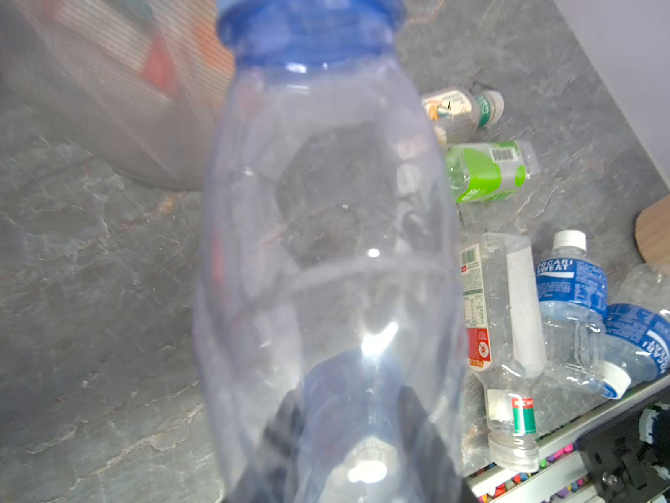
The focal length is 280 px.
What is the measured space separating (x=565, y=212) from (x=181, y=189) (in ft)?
1.617

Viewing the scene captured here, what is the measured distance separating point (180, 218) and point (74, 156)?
0.135 m

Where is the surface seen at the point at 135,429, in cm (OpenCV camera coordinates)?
(-18.0, 14.9, 26.3)

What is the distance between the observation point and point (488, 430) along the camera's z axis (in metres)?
0.295

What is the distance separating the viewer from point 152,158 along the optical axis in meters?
0.260

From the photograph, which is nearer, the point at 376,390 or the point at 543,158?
the point at 376,390

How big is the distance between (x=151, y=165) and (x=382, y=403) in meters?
0.288

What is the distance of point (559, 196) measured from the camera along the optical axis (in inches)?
15.14

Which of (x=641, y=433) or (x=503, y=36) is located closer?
(x=641, y=433)

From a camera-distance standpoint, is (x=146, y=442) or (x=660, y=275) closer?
(x=146, y=442)

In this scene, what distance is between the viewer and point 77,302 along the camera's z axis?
284mm

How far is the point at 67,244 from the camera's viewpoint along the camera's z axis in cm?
29.7

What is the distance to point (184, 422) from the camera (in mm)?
268

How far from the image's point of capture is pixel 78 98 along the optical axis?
18.9 centimetres

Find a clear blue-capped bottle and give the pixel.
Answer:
[328, 218]

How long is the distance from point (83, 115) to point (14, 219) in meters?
0.184

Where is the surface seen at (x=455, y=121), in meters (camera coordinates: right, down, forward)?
(0.141, -0.141, 0.323)

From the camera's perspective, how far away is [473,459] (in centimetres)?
28.7
